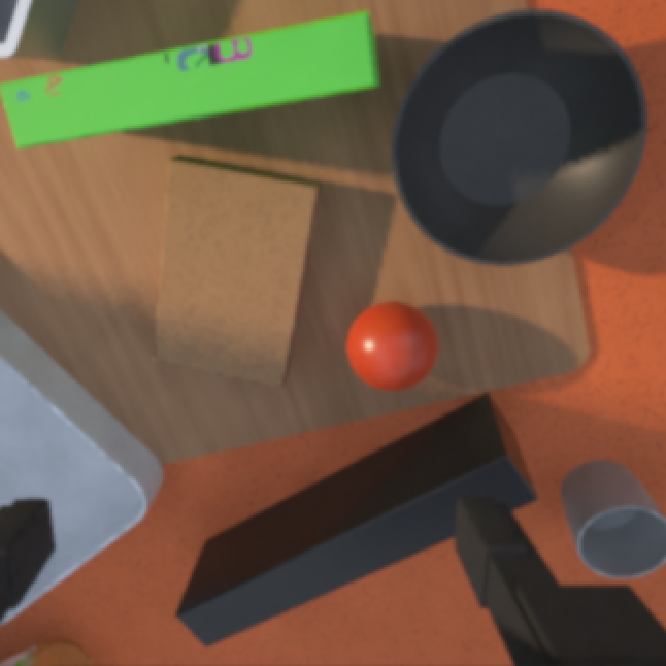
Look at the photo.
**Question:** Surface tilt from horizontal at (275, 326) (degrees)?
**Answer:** 0°

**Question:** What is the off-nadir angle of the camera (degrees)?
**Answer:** 22°

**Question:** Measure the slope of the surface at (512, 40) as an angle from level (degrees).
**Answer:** 52°

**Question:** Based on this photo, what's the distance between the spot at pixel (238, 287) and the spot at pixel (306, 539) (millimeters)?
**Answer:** 121mm

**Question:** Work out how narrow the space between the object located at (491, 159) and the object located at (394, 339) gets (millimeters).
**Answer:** 31mm

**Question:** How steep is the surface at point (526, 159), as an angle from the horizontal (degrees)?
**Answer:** 0°

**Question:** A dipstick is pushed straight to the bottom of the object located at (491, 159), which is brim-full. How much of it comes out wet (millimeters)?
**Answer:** 24mm

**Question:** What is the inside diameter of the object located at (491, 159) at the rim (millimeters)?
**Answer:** 85mm

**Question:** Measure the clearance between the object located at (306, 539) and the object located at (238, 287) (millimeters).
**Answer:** 60mm

